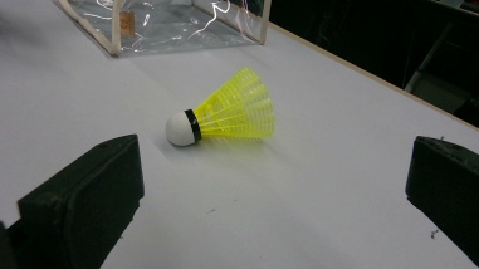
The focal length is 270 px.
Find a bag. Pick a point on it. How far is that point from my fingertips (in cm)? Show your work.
Where the fingertips would meet: at (272, 143), depth: about 11.2 cm
Bag: at (167, 9), depth: about 47.6 cm
Forward = object depth - fingertip depth = 47.6 - 11.2 = 36.4 cm
Right of the fingertips: about -15.4 cm
Down from the fingertips: about -21.4 cm
Distance = sqrt(forward^2 + right^2 + down^2) = sqrt(36.4^2 + (-15.4)^2 + (-21.4)^2) = 44.9 cm
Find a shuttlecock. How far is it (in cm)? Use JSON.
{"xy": [228, 111], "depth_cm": 21.1}
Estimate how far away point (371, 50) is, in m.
1.780
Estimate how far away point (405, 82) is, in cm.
168.7
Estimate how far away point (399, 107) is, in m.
0.390
